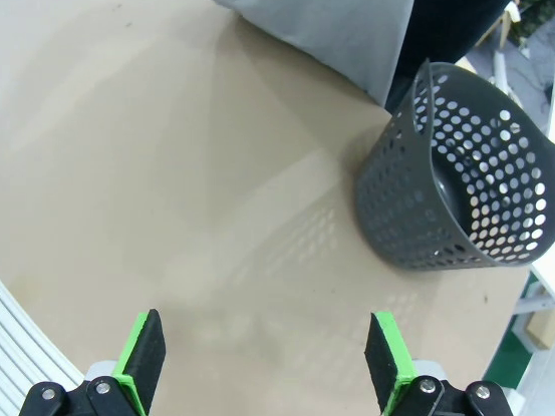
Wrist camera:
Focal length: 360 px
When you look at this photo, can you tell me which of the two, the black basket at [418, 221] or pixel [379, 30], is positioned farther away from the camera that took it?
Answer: Pixel [379, 30]
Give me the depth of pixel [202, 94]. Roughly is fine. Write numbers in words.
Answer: Five hundred twelve millimetres
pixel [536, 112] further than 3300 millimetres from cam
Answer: No
